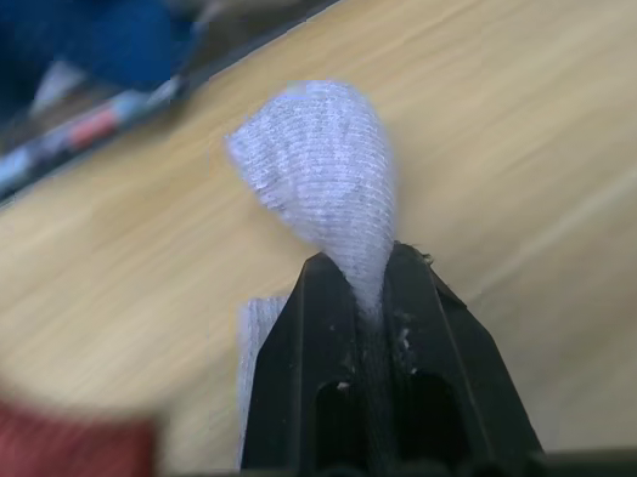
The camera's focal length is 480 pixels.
**How far does the grey sock at (327, 175) lie from the point of view of this shot? Tell me briefly.**
Roughly 92 mm from the viewpoint.

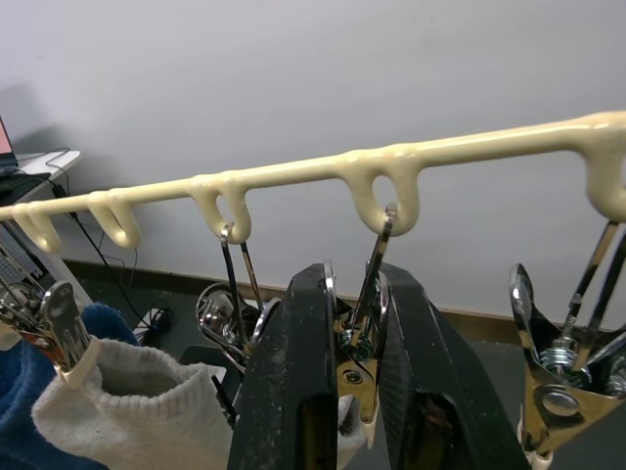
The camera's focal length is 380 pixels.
**How far does the point at (57, 392) lie from the point of view of this shot? Tell me briefly.**
Roughly 159 mm from the viewpoint.

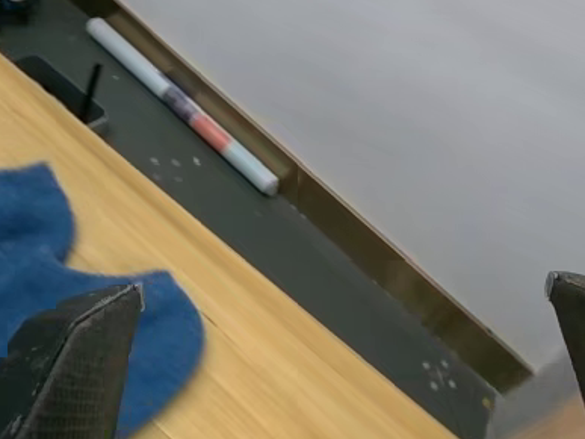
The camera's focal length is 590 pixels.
**How far does the point at (147, 404) lie from the point of view of this shot? Tell me briefly.**
Roughly 240 mm from the viewpoint.

